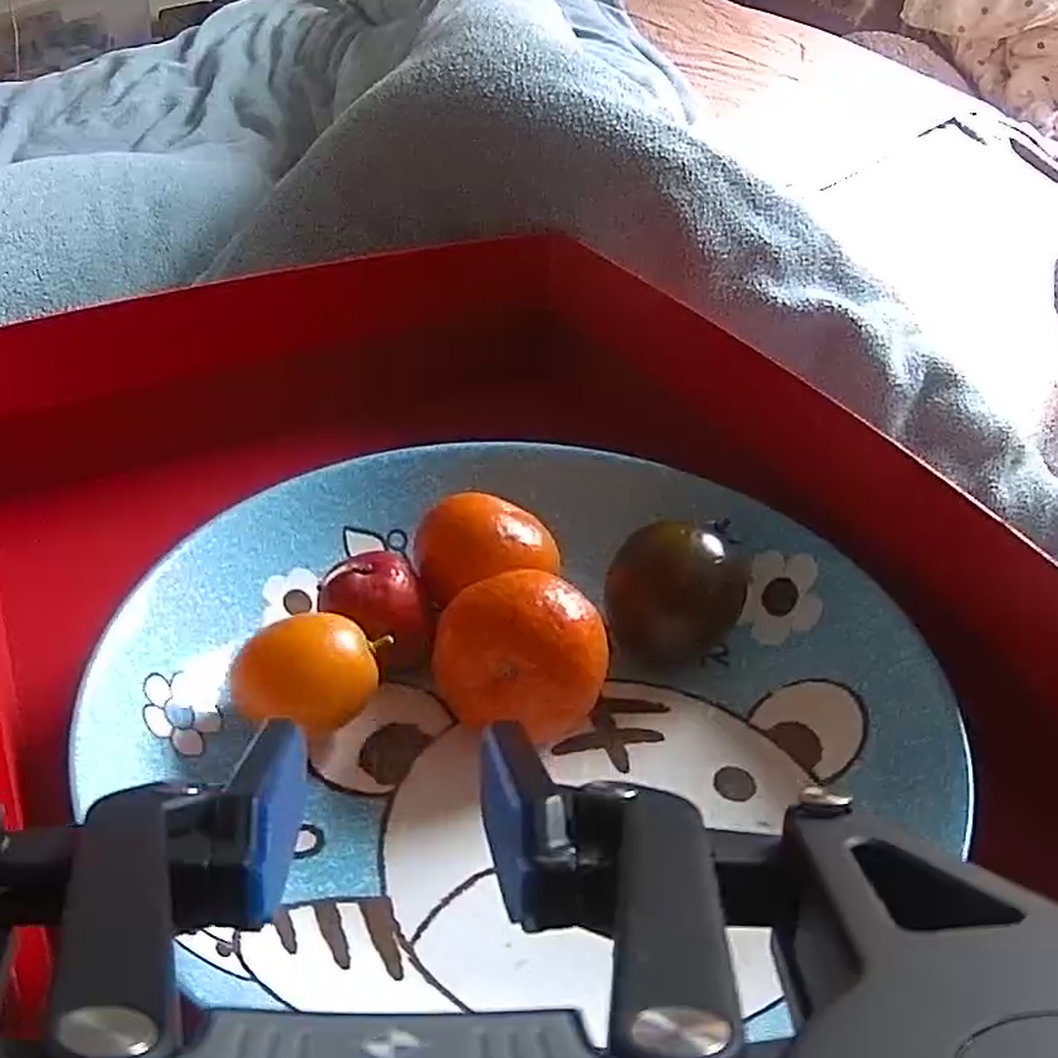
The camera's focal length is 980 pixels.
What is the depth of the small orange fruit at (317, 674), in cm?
22.4
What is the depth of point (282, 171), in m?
0.683
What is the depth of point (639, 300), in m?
0.326
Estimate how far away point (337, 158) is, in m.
0.368
